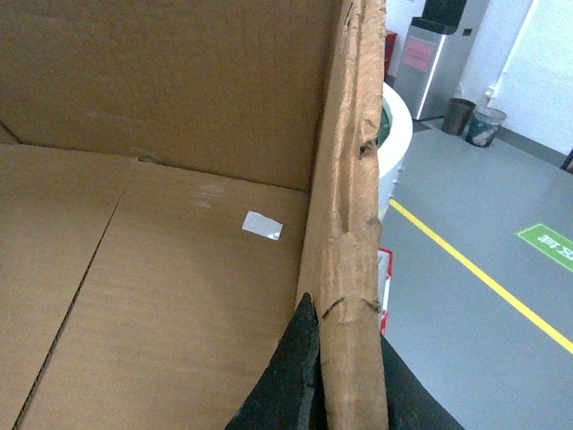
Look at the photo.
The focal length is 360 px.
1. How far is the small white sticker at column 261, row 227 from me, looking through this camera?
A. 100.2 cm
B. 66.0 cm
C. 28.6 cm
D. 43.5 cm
C.
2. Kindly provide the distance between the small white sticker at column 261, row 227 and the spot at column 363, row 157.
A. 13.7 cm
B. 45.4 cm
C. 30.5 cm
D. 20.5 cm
D.
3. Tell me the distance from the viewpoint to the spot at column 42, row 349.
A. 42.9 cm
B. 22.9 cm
B.
